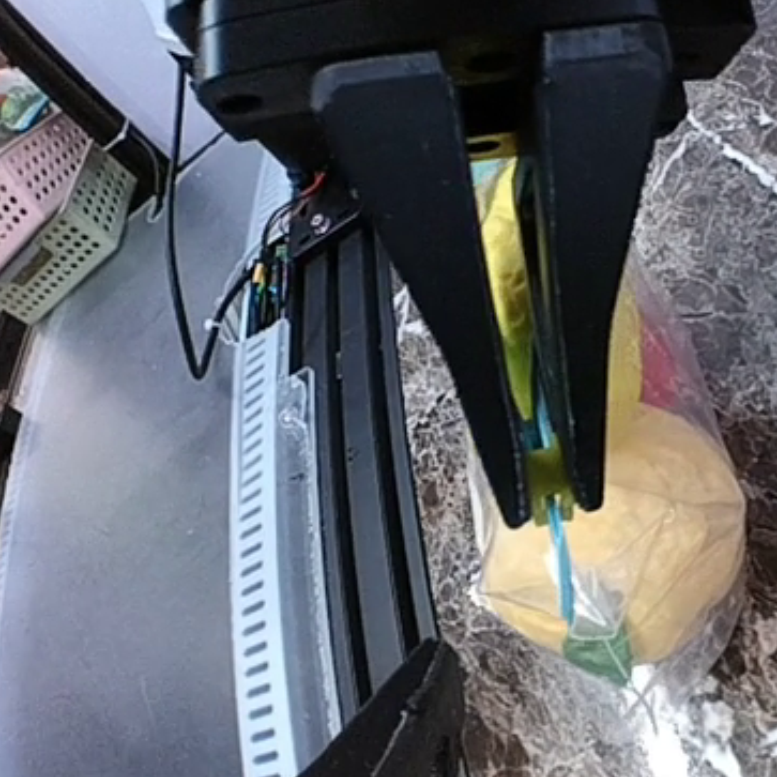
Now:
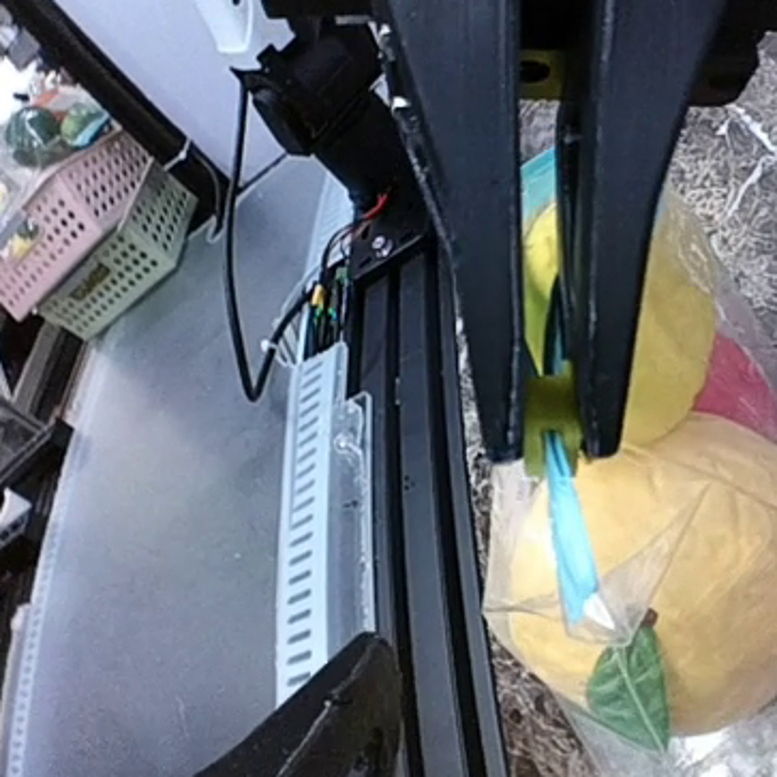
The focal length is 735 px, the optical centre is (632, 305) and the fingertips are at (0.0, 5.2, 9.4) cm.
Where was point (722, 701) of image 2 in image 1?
[666, 645]
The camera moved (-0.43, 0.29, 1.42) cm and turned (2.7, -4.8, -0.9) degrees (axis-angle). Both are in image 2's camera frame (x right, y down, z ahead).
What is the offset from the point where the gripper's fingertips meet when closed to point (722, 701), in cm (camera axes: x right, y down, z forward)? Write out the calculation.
Same point in image 1: (666, 645)
Lens distortion: too large to triangulate
Estimated depth ≈ 13.3 cm
Right of the camera ≈ 1.8 cm
Down from the camera ≈ 8.0 cm
Offset = (right, down, depth) - fingertips = (1.8, 8.0, 13.3) - (0.0, 5.2, 9.4) = (1.8, 2.8, 3.9) cm
Would closing now pinch that exact spot? no
